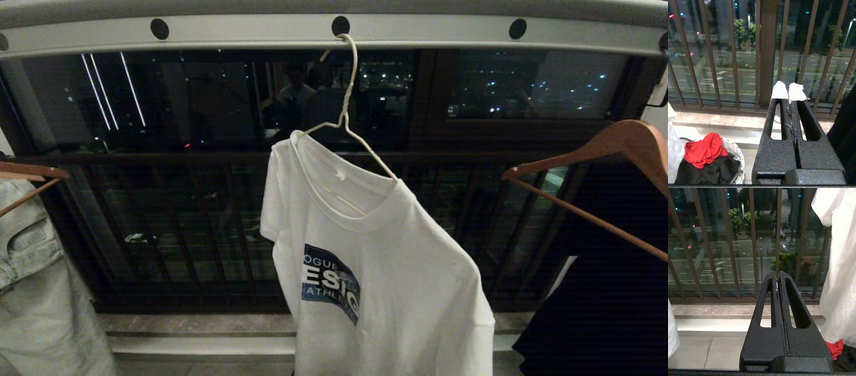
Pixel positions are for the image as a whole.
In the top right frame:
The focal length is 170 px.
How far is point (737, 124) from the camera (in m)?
1.05
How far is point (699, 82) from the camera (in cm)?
105.6
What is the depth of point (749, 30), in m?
0.82
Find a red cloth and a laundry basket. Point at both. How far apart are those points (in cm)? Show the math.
Red cloth: at (704, 150), depth ≈ 84.0 cm
Laundry basket: at (736, 156), depth ≈ 84.3 cm
Offset in the image plane ≈ 16.6 cm
Depth offset = 84.3 − 84.0 = 0.3 cm
Distance = √(offset in the image plane² + depth offset²) = √(16.6² + 0.3²) = 16.6 cm
